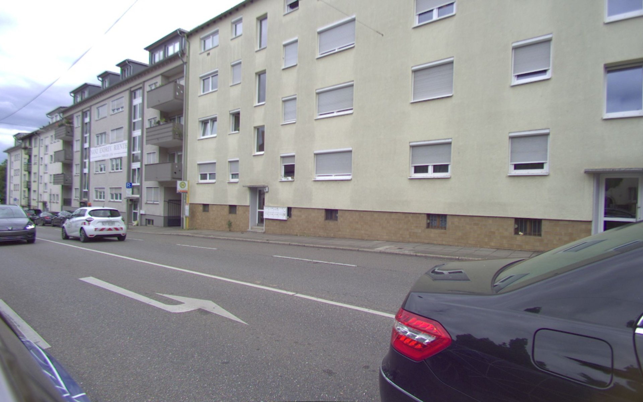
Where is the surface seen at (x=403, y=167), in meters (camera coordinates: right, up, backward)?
(3.45, 1.26, -13.28)

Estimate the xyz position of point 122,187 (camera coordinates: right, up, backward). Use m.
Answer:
(-17.84, 1.13, -30.73)

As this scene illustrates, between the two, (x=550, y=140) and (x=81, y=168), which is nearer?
(x=550, y=140)

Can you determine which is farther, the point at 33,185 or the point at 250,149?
the point at 33,185

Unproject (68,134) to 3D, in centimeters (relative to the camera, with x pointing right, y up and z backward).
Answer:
(-2930, 753, -3948)

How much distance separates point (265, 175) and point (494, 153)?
11296mm

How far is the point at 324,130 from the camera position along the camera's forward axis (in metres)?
15.8

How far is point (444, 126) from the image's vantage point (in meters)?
12.3

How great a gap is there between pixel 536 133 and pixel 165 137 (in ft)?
72.4

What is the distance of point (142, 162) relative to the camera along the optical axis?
28099 millimetres

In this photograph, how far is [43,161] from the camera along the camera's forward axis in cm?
4840

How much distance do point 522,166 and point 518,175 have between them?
1.25 ft

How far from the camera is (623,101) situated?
41.3 feet

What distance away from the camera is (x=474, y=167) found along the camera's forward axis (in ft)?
38.2

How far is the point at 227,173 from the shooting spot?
20.6 metres

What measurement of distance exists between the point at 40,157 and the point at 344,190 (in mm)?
54933

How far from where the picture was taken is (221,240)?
16.8 meters

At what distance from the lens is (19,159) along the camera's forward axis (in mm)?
59496

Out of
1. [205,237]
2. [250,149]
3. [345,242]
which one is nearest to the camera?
[345,242]

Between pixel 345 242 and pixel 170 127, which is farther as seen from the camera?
pixel 170 127

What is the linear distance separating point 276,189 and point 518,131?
446 inches

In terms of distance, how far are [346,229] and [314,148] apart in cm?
418

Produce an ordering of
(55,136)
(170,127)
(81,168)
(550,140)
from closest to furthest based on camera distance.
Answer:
1. (550,140)
2. (170,127)
3. (81,168)
4. (55,136)
